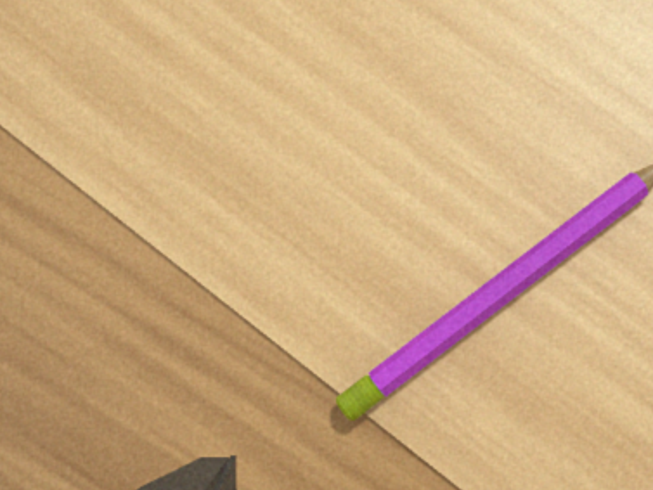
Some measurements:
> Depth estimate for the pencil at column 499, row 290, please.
31.3 cm.
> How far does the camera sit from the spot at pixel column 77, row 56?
35.7 cm.
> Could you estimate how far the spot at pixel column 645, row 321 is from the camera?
31.3 cm.
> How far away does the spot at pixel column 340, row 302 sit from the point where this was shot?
32.9 cm.
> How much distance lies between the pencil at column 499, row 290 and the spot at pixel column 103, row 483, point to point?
13.5 cm.
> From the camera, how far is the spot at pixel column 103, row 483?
33.3 cm.
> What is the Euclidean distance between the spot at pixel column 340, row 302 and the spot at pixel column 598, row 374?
8.2 cm.
